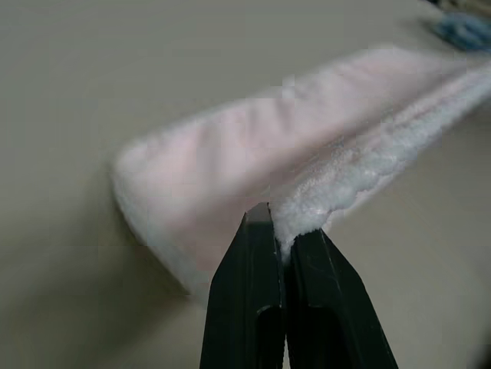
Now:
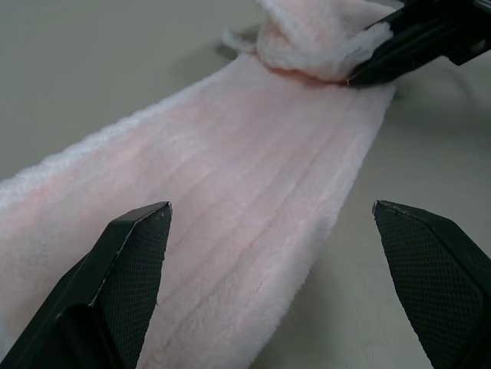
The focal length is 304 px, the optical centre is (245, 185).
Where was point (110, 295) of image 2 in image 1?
on the gripper
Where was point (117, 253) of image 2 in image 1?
on the gripper
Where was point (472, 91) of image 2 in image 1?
out of view
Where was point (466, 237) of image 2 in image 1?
on the gripper
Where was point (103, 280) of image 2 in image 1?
on the gripper
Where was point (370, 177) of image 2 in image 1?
[436, 180]
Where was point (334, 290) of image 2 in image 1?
[409, 232]
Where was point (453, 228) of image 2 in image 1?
on the gripper
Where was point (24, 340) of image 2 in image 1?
on the gripper
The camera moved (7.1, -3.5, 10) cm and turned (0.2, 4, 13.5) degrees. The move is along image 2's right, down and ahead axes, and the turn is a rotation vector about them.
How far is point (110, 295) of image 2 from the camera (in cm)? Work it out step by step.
Match in image 1: it moves with the camera, so can't triangulate
Depth ≈ 6.1 cm
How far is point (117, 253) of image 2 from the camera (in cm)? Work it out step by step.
Match in image 1: it moves with the camera, so can't triangulate
Depth ≈ 6.5 cm
